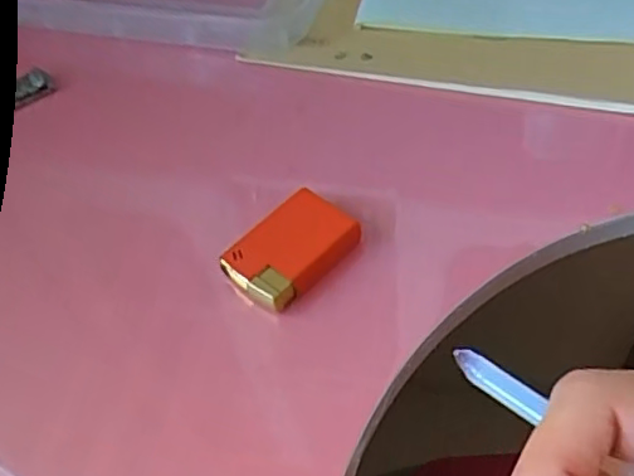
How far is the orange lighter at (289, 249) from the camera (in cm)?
31.8
